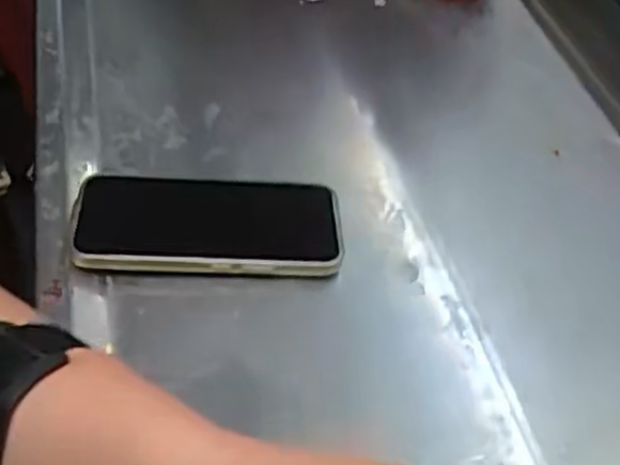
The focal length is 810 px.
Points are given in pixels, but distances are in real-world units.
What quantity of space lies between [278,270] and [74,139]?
0.551ft

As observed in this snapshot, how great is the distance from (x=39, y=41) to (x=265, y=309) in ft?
0.92

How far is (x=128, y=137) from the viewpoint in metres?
0.55

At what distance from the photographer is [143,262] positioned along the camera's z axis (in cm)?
45.4

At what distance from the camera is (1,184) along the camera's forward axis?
0.68 meters

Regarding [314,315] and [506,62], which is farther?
[506,62]

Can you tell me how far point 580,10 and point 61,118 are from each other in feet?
1.58

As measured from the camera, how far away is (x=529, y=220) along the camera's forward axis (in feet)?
2.13

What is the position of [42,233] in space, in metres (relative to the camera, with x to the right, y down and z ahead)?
(-0.157, 0.001, 0.475)

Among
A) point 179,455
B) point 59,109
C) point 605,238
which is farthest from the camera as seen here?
point 605,238

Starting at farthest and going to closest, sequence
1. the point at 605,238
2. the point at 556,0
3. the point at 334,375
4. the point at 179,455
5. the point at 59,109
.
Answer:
the point at 556,0 → the point at 605,238 → the point at 59,109 → the point at 334,375 → the point at 179,455

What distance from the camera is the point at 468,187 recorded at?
0.68 m

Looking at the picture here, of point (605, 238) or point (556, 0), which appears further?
point (556, 0)

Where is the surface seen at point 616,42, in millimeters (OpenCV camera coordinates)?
(257, -160, 676)

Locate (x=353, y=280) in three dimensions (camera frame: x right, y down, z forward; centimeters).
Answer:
(2.6, 2.8, 47.6)

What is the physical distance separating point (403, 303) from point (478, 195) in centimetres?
23.0

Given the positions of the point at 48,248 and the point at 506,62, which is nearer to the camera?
the point at 48,248

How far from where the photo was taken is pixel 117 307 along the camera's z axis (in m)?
0.46

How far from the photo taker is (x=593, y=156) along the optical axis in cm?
60.8

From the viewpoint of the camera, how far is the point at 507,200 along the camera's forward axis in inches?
25.84

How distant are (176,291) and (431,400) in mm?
156

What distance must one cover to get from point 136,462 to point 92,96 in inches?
14.29

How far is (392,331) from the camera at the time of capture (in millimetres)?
457
